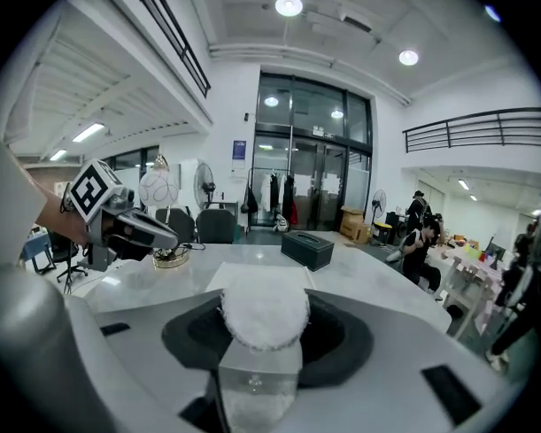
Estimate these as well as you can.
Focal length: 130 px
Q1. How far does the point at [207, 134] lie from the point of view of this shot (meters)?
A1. Approximately 2.701 meters.

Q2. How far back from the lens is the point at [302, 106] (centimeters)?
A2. Approximately 300.9 centimeters.

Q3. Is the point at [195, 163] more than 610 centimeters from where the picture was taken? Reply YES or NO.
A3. NO.

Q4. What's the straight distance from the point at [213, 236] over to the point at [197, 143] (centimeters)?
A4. Approximately 259.4 centimeters.

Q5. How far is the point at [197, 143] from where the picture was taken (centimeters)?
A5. Approximately 271.4 centimeters.

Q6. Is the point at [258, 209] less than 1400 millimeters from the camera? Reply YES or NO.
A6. NO.

